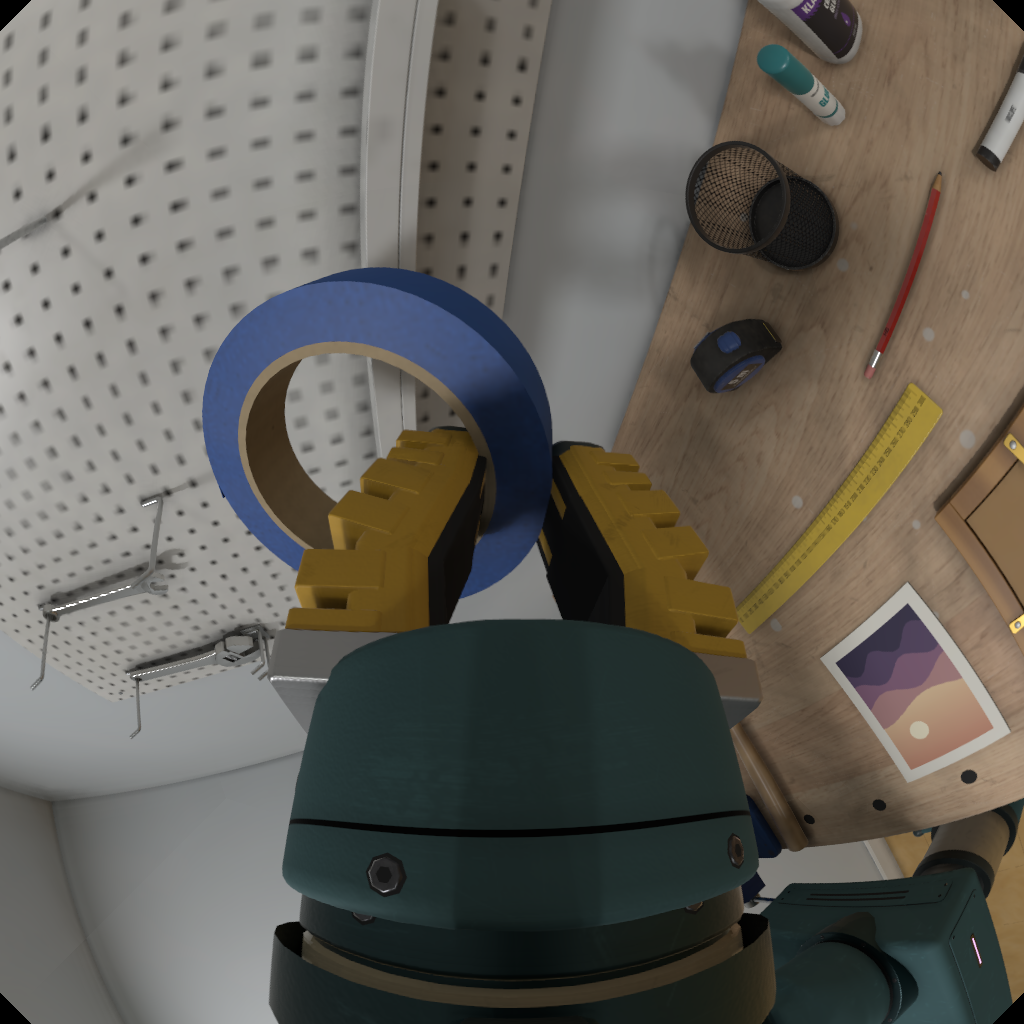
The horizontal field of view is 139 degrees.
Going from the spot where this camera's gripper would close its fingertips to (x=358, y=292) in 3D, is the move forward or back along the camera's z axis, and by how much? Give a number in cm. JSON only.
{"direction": "back", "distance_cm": 3.6}

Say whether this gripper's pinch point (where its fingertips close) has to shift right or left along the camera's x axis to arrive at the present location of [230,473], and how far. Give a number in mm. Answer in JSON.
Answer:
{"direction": "left", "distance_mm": 93}

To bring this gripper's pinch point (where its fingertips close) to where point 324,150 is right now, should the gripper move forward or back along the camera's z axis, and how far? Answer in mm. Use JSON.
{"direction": "forward", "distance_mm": 39}

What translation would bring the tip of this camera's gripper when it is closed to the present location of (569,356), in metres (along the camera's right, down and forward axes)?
(0.057, -0.153, 0.284)

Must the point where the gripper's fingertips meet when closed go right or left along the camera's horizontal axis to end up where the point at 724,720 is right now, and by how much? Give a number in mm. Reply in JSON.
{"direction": "right", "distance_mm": 28}

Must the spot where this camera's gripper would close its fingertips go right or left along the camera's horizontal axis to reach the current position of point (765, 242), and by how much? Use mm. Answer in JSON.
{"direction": "right", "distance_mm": 155}

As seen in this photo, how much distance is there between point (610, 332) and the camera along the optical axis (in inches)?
15.79

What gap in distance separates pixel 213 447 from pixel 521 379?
10.0cm

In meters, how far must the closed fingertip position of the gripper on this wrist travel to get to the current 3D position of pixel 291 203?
0.220

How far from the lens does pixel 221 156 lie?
0.129 metres

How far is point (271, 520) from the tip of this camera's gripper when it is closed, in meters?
0.084

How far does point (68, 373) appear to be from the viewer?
153 millimetres

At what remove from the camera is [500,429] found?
102mm

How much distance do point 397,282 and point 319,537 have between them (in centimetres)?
9.3

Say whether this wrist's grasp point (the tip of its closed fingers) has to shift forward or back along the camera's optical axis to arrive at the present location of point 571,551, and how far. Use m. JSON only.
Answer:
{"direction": "back", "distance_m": 0.019}

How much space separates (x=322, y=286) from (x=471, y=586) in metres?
0.101

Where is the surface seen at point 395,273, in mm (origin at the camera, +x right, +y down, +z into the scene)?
(-30, -61, 94)

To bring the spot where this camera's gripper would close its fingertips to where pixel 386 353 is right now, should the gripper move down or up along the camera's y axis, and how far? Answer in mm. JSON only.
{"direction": "up", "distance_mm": 34}

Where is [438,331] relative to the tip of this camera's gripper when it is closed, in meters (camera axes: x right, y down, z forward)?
(-0.017, -0.037, -0.031)

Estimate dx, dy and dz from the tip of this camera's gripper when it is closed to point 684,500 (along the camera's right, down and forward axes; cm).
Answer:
(19.7, -1.0, 34.0)
